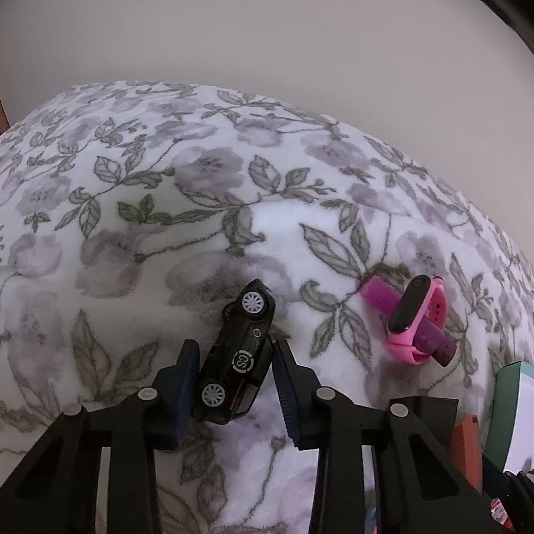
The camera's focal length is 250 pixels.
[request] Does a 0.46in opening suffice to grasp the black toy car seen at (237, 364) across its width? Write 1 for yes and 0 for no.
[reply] 0
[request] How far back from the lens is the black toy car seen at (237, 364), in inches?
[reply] 4.2in
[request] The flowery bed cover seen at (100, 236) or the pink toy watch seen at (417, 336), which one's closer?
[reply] the pink toy watch
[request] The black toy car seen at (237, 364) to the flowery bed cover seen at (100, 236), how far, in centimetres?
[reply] 13.6cm
